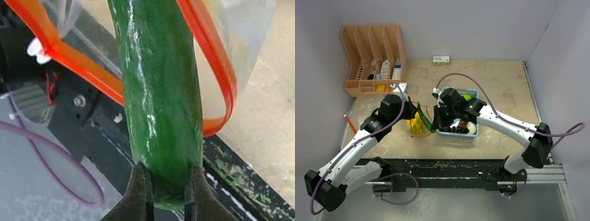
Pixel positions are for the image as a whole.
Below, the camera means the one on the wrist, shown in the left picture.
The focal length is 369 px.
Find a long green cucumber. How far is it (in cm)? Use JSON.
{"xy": [153, 44], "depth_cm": 12.4}
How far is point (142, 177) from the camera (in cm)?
12.6
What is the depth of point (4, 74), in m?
0.369
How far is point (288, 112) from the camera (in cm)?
30.0
